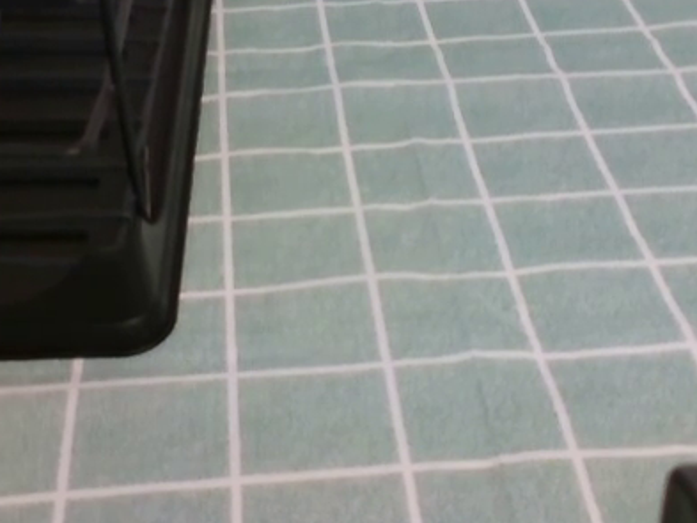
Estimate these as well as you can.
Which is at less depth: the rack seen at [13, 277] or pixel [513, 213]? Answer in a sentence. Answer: Comparing how far the rack seen at [13, 277] and pixel [513, 213] are from the camera, the nearer is the rack seen at [13, 277].
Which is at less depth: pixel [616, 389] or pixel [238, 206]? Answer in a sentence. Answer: Comparing how far pixel [616, 389] and pixel [238, 206] are from the camera, the nearer is pixel [616, 389].
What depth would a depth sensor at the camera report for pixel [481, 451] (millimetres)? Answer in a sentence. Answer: The camera is separated from pixel [481, 451] by 334 mm.
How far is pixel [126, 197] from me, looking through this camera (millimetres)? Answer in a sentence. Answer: The camera is separated from pixel [126, 197] by 363 mm.
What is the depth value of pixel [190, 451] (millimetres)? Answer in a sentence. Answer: The distance from the camera to pixel [190, 451] is 331 mm.
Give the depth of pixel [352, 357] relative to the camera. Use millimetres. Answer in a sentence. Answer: Seen from the camera, pixel [352, 357] lies at a depth of 360 mm.
